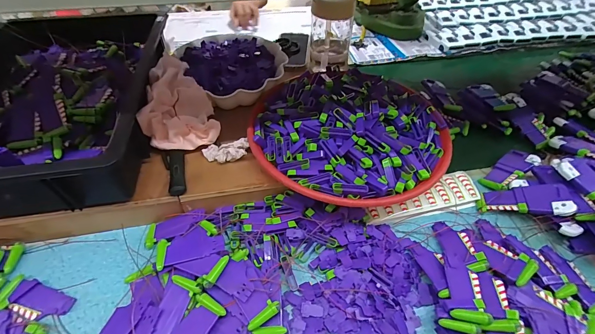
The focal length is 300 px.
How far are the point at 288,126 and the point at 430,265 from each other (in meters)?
0.282

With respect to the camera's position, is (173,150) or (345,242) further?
(173,150)

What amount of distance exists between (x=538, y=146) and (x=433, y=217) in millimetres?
310

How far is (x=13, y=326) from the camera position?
0.356 meters

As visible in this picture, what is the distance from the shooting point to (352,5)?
0.554 metres

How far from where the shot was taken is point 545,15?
98.7 centimetres

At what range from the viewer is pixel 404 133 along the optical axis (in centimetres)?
47.1

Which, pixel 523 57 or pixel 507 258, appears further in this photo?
pixel 523 57

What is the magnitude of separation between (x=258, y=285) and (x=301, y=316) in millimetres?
66

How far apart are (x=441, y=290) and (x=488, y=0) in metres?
1.155

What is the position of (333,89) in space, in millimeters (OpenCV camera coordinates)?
(62, -135, 531)

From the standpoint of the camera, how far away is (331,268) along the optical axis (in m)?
0.409

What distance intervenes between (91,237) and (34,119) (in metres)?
0.206

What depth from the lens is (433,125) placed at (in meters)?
0.489

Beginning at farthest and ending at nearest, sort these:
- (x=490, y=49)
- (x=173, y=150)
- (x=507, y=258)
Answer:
(x=490, y=49) > (x=173, y=150) > (x=507, y=258)

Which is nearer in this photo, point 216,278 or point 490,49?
point 216,278

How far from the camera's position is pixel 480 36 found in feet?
2.871

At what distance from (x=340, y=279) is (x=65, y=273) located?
368 mm

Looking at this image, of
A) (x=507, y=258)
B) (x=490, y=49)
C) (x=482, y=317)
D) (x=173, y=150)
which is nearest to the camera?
(x=482, y=317)

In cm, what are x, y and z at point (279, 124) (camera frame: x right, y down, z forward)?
(-2.9, -6.8, 48.2)

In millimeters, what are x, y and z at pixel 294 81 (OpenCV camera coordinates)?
(-6, -160, 569)

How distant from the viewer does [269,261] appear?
1.326 feet

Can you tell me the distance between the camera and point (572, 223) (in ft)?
1.419
